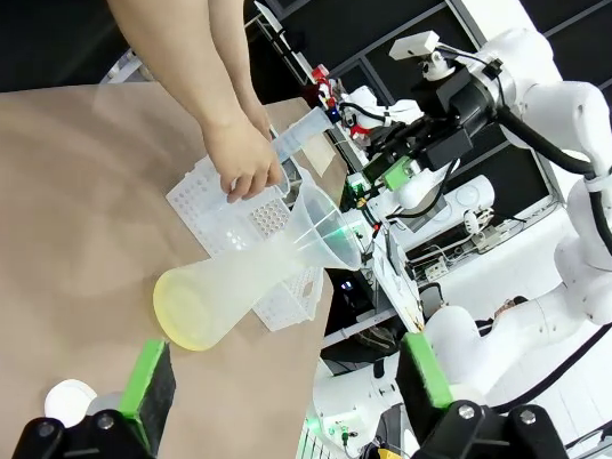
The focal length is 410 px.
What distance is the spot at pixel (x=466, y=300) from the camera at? 4047 millimetres
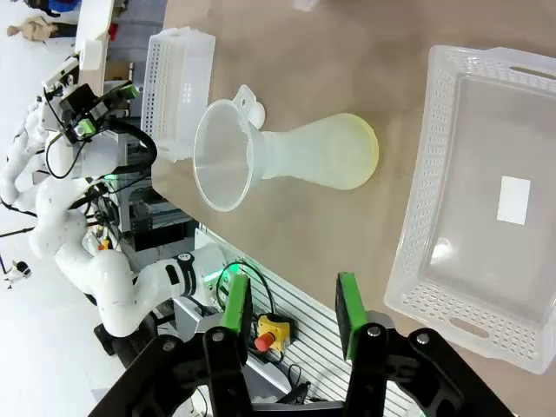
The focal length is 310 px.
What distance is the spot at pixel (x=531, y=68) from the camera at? 193 millimetres
